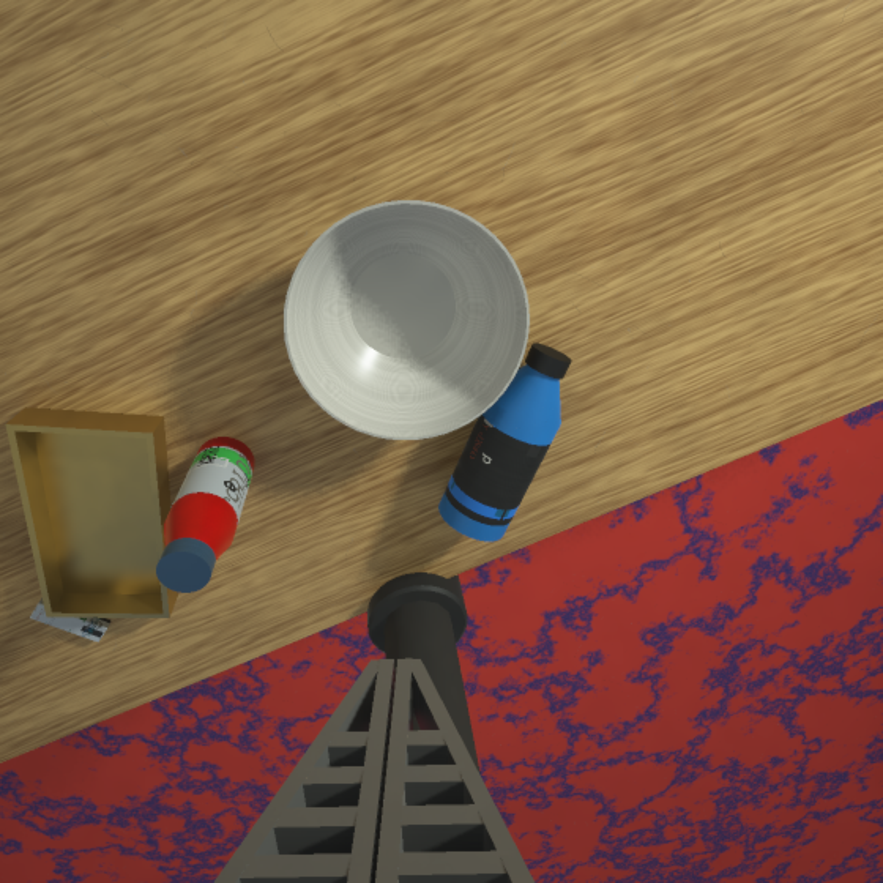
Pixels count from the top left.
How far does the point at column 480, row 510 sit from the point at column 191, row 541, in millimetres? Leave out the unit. 197
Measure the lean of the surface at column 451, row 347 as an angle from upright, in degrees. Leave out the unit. 50
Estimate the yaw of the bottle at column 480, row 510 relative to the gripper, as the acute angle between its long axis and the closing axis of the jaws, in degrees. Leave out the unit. 67
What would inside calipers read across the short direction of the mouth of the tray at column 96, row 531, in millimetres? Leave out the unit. 82
